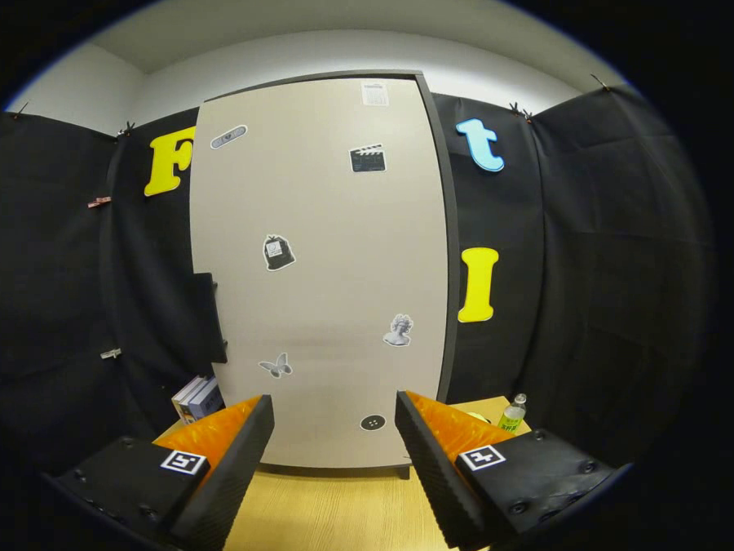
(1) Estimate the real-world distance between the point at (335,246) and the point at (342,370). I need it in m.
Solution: ~0.200 m.
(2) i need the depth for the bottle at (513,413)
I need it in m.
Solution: ~0.511 m.
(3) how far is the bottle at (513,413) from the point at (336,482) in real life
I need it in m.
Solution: ~0.465 m.
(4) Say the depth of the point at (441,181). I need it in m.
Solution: ~0.331 m.
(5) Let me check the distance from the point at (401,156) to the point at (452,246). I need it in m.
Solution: ~0.152 m.
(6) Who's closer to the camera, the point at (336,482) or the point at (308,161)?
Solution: The point at (308,161).
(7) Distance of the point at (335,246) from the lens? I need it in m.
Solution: ~0.336 m.
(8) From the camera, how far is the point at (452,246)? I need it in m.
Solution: ~0.339 m.
